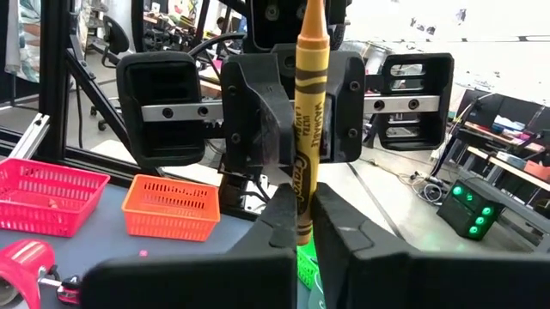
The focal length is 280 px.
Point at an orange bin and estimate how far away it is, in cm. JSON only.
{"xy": [170, 207], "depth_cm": 53.8}
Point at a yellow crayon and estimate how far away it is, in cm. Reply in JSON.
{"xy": [314, 39], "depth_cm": 7.7}
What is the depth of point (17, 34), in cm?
200.8
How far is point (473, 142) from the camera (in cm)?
329.4
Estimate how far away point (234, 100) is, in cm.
14.2
